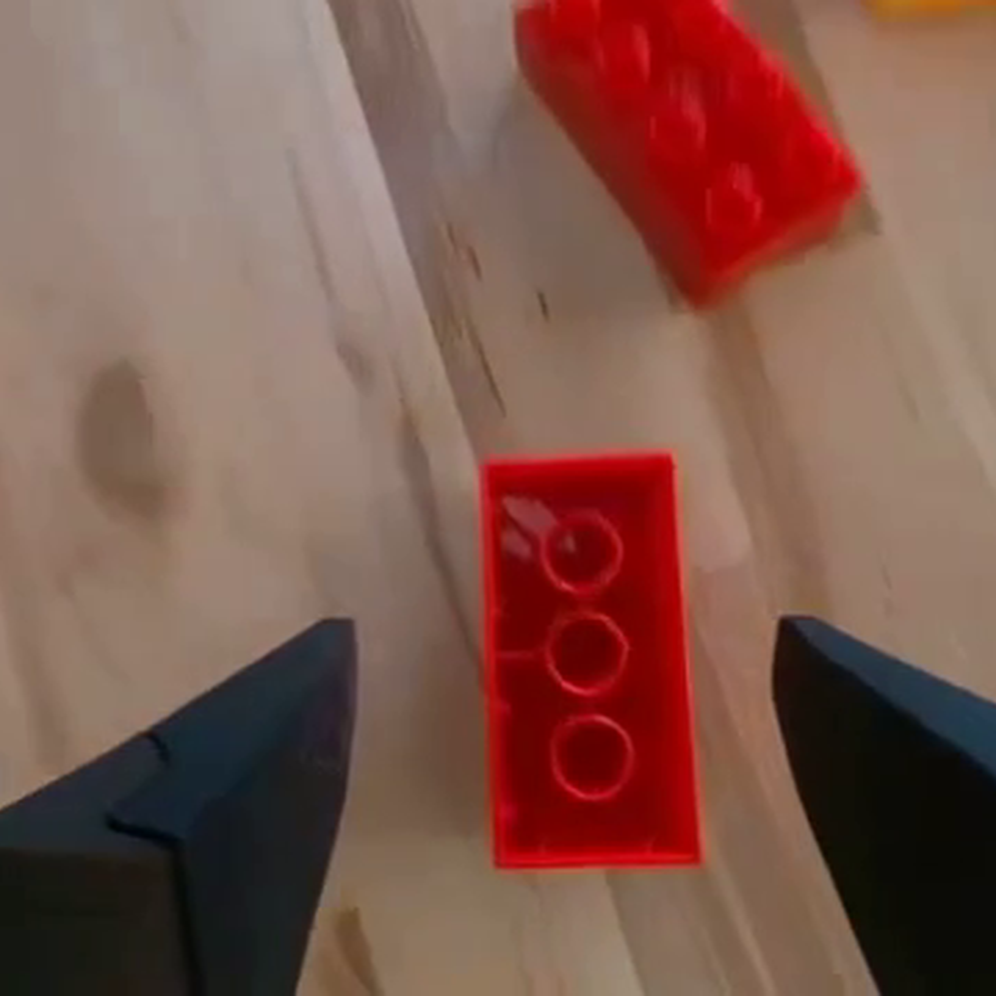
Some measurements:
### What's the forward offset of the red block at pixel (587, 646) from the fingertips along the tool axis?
Along the tool axis, the red block at pixel (587, 646) sits beyond the tool tip by 3.0 centimetres.

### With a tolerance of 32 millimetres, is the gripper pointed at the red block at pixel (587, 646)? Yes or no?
yes

